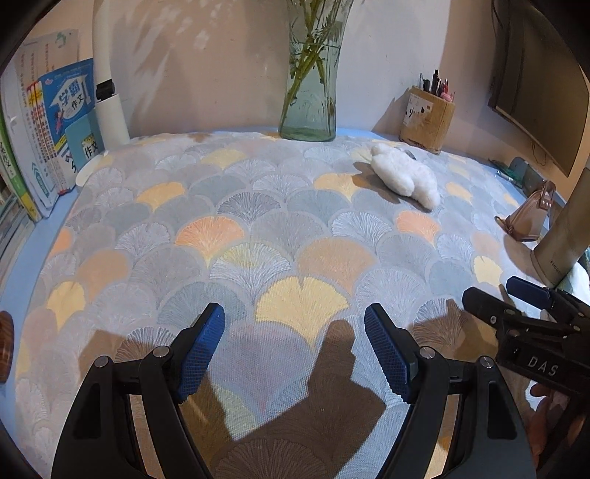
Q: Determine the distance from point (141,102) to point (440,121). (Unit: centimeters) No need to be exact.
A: 53 cm
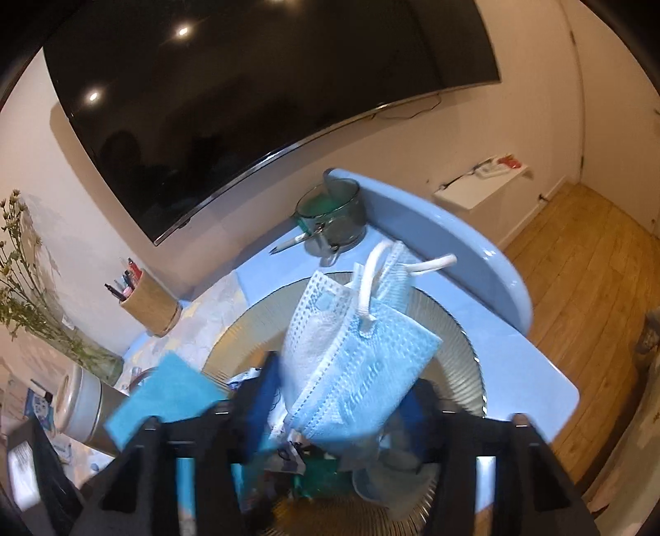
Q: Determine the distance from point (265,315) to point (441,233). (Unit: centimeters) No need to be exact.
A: 22 cm
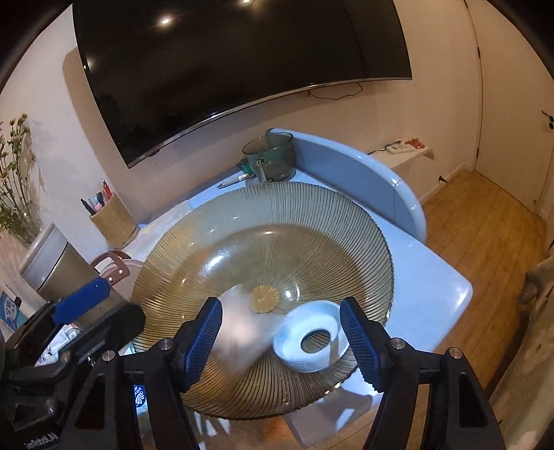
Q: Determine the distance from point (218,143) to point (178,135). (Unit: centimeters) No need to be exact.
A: 15 cm
